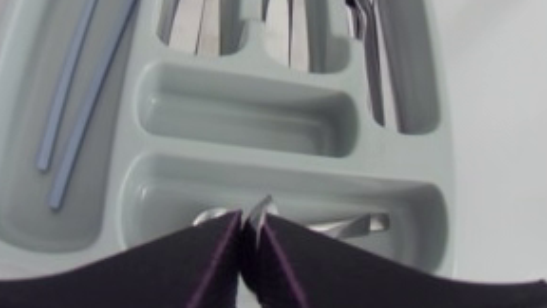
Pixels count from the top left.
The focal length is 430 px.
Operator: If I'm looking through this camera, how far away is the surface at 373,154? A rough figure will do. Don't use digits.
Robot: ten inches
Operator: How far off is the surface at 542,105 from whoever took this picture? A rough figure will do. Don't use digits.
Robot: fifteen inches
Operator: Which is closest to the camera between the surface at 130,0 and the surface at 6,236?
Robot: the surface at 6,236
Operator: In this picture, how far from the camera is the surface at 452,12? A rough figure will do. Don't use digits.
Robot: fifteen inches
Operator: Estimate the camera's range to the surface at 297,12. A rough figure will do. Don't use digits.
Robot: twelve inches
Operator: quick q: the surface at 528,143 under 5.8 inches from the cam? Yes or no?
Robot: no
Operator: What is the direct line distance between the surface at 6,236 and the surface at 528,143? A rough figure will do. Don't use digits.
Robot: sixteen inches
